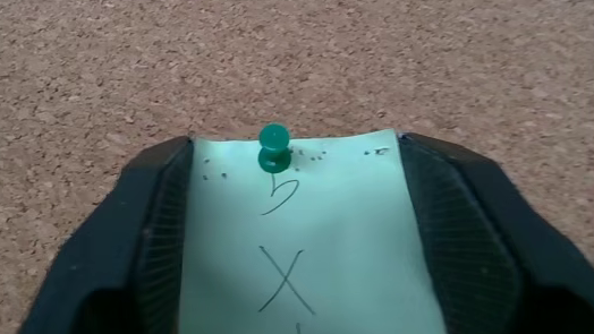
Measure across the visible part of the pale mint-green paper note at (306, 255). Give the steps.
True size ≈ 5.0 cm
Opposite edges: (184, 255), (422, 255)
Apparent size = 422 - 184 = 238 px
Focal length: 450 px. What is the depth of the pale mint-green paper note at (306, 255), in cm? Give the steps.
Distance from the camera = focal length × true size / apparent size = 450 × 5.0 / 238 = 9.5 cm
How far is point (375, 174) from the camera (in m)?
0.10
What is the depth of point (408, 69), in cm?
12.4
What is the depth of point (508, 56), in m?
0.13
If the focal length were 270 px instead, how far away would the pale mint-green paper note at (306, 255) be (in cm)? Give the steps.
Distance from the camera = focal length × true size / apparent size = 270 × 5.0 / 238 = 5.7 cm
